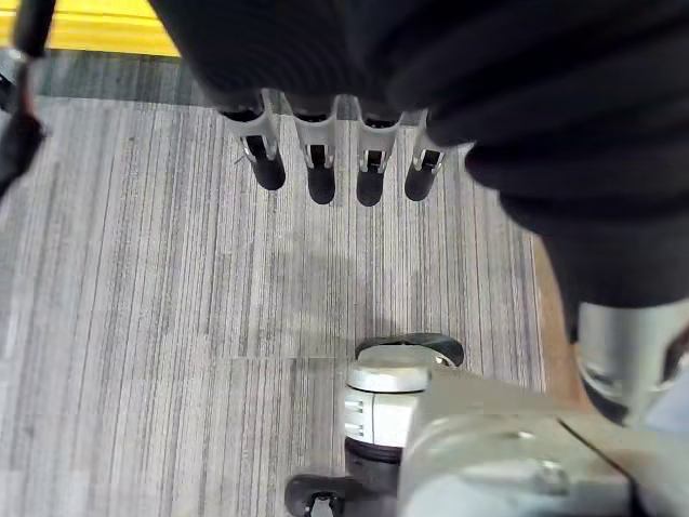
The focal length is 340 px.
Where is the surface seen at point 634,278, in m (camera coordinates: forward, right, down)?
(0.082, 0.072, 0.005)

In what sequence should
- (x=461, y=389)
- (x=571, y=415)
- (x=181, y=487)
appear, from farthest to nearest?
(x=181, y=487) → (x=461, y=389) → (x=571, y=415)

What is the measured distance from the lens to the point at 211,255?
63.4 cm

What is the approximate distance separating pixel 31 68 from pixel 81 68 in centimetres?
68.5

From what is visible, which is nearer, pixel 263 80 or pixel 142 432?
pixel 263 80

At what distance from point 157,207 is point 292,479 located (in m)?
0.55

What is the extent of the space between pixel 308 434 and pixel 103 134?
2.244ft

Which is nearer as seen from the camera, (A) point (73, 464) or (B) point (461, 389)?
(B) point (461, 389)

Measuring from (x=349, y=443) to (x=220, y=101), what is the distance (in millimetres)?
245

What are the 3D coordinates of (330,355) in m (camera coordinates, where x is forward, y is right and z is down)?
(0.601, -0.026, 0.177)

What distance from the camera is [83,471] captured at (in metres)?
0.54

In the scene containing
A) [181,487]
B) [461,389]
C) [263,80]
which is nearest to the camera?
[263,80]

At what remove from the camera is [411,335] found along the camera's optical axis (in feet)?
2.02

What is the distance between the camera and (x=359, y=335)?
0.61 metres

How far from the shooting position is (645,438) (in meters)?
0.12

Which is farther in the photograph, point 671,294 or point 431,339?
point 431,339

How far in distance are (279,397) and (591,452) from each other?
534mm

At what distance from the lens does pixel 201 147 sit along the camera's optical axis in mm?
682

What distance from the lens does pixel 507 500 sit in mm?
105

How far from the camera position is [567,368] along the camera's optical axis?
1.828 feet

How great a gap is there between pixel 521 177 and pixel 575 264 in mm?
38

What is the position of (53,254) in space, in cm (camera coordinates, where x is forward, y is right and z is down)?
(62.0, -52.5, -0.6)

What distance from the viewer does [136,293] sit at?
611 millimetres
